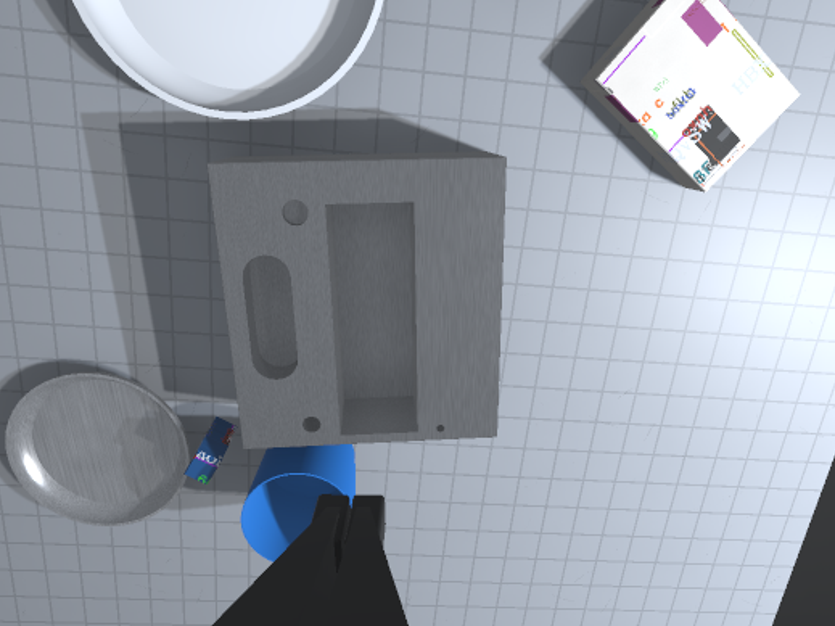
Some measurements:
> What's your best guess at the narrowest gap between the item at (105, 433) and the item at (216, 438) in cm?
0.7 centimeters
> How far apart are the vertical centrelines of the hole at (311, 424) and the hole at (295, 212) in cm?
14.7 centimeters
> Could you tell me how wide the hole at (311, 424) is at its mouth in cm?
1.2 centimeters
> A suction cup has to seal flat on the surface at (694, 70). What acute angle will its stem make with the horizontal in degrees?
90 deg
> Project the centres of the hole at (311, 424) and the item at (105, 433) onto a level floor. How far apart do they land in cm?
18.0 centimeters
